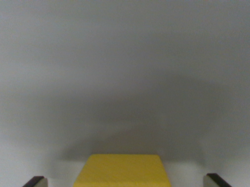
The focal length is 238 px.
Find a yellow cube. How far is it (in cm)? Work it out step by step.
Pixel: (123, 170)
Edge pixels: (81, 170), (165, 170)
Size in the image = 165 - 81 = 84 px
True size ≈ 4.1 cm
Distance = focal length · true size / size in the image = 238 · 4.1 / 84 = 11.6 cm
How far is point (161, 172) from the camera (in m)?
0.117
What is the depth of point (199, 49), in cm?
14.2
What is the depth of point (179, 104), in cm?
14.5
